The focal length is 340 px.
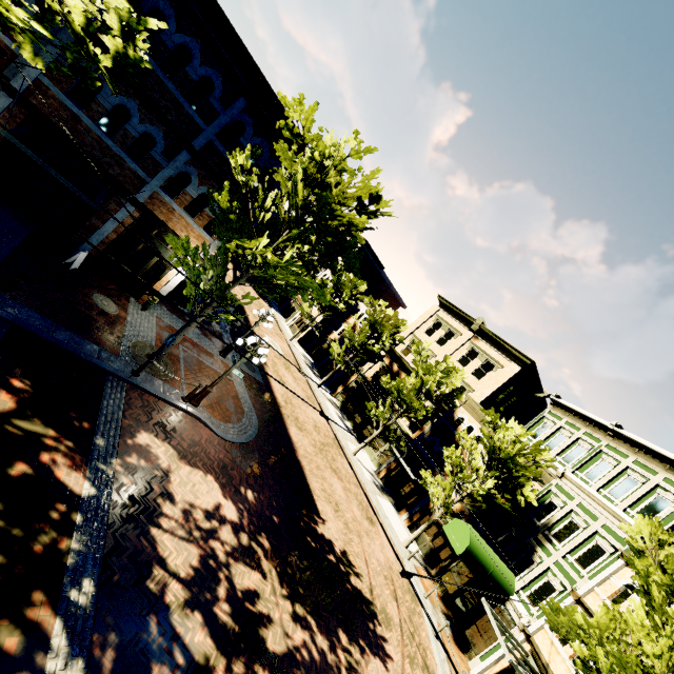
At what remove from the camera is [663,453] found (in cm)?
1698

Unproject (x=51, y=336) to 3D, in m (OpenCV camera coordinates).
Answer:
(-7.73, -0.01, 9.11)

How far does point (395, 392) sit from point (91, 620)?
20843 mm

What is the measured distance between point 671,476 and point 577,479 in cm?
406

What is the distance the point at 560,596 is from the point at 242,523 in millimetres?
15848

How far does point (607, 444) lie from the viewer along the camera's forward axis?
20.0 meters

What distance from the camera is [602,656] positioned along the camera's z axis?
8.70 metres

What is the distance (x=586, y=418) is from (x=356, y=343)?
1750cm

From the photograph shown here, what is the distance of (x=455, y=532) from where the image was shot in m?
17.4

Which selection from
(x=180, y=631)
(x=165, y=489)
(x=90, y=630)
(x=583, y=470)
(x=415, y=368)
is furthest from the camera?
(x=415, y=368)

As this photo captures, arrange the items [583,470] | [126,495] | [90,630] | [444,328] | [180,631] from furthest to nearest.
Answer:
[444,328] > [583,470] > [126,495] > [180,631] > [90,630]

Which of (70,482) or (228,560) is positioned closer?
(70,482)

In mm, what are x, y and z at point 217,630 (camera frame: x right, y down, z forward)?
(-2595, 6368, 7316)

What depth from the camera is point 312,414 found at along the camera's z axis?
24719mm

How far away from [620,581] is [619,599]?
708 millimetres

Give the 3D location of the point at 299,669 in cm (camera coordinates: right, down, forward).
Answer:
(-93, 824, 836)

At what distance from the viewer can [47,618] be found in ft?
17.1

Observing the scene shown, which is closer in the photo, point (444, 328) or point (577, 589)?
point (577, 589)

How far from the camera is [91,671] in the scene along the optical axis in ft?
17.0

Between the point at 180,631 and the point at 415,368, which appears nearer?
the point at 180,631

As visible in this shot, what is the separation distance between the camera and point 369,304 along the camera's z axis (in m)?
30.7

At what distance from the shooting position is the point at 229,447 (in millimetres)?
12734

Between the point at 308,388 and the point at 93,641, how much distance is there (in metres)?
23.9
